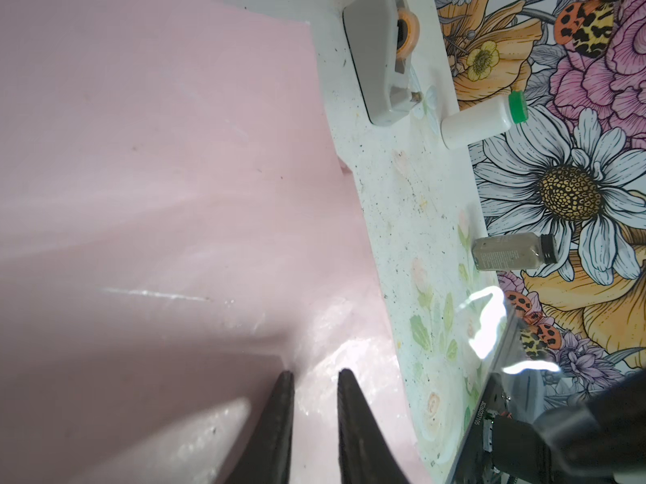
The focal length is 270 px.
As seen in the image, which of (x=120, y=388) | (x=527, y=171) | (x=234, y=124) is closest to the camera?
(x=120, y=388)

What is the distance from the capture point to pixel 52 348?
54 mm

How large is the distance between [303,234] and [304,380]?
0.167 feet

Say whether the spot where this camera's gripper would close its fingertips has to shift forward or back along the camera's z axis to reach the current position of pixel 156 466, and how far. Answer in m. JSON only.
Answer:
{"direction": "back", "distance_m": 0.028}

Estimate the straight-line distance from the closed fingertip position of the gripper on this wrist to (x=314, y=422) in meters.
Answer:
0.02

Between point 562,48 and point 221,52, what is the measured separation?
2.109 ft

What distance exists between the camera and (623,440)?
67 millimetres

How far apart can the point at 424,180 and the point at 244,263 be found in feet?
1.14

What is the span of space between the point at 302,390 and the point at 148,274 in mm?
67

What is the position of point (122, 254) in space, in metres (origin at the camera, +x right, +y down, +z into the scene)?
(-0.046, 0.003, 0.061)

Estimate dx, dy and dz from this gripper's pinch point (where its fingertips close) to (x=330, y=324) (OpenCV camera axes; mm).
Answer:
(6, -17, 17)

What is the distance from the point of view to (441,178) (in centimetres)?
42.0

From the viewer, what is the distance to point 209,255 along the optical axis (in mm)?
77

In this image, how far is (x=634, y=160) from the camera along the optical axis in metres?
0.46

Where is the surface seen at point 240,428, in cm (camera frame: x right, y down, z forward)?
(-2.5, 5.3, 8.4)

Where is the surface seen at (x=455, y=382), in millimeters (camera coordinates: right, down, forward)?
(173, 173, 368)

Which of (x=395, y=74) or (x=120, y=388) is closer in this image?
(x=120, y=388)

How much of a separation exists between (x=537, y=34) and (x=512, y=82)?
0.245ft

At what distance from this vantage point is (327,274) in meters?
0.11

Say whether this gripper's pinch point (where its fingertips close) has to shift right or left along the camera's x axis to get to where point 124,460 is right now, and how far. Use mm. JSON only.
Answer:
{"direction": "left", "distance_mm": 43}

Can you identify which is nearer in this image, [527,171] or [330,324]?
[330,324]

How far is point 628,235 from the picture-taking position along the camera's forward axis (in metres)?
0.48

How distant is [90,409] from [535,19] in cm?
72.2

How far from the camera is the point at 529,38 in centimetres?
49.0

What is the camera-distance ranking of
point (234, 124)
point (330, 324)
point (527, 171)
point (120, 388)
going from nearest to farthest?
point (120, 388) < point (234, 124) < point (330, 324) < point (527, 171)

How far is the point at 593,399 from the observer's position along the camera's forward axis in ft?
0.24

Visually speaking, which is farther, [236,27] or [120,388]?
[236,27]
